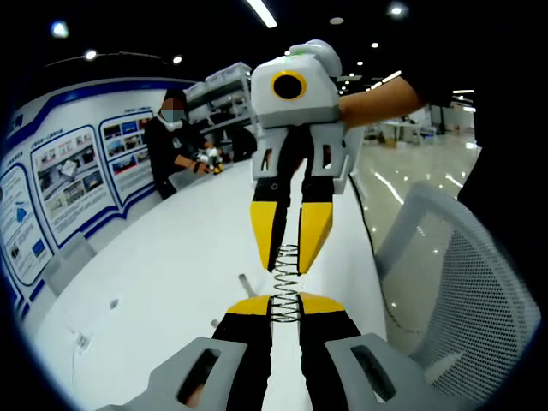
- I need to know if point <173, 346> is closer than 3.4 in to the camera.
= No.
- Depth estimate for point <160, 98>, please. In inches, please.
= 79.3
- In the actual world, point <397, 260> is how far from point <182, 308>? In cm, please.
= 40.8
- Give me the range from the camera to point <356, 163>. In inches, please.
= 37.5
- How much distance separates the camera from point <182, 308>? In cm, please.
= 27.9
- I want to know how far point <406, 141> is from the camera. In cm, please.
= 425.8
